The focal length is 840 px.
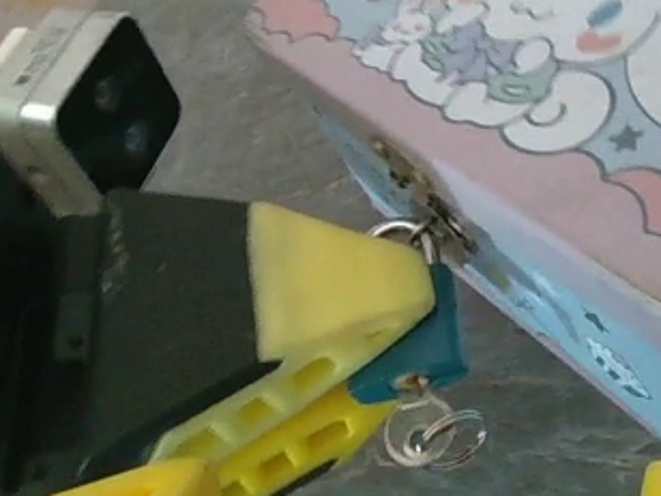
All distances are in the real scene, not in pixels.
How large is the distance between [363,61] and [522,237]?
0.068 m

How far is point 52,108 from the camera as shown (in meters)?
0.204

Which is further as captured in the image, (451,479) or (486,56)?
(451,479)

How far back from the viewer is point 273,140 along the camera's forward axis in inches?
15.61

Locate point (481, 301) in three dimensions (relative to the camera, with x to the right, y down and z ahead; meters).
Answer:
(0.049, 0.017, 0.271)

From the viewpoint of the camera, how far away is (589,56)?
15.6cm

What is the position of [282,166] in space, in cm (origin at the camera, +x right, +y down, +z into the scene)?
(-2.1, -3.7, 38.3)

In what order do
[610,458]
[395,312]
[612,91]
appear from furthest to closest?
[610,458] > [395,312] > [612,91]

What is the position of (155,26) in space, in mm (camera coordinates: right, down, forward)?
(-113, -144, 552)

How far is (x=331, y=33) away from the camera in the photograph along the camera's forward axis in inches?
8.17

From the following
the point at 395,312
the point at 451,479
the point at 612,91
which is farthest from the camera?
the point at 451,479

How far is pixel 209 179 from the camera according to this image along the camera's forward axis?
1.378ft

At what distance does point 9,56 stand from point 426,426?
0.159 m

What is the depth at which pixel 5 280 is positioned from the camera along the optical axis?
0.173 meters

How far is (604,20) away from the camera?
0.527 ft

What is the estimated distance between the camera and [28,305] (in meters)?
0.178

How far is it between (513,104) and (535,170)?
1.9 centimetres

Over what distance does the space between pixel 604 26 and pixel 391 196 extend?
2.96 inches

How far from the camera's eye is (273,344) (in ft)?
0.509

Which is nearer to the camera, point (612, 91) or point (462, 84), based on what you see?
point (612, 91)

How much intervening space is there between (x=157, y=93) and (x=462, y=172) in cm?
11.5

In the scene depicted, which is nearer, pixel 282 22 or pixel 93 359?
pixel 93 359

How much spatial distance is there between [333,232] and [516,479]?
0.347 ft
